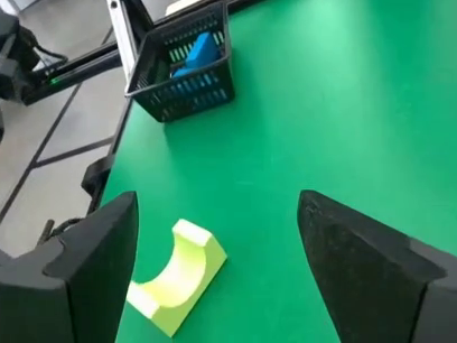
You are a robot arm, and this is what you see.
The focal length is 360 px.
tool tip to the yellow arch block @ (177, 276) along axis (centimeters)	8.6
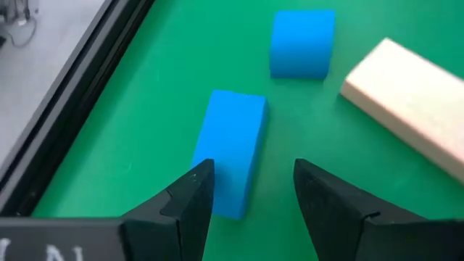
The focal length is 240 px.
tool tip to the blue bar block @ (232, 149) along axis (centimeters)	0.5
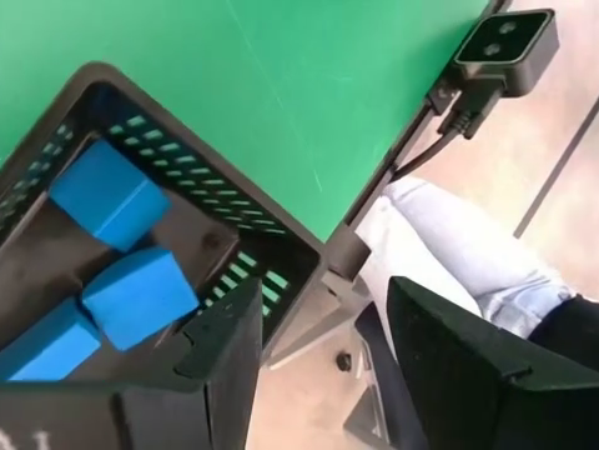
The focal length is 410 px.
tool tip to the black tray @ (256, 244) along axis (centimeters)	8.0
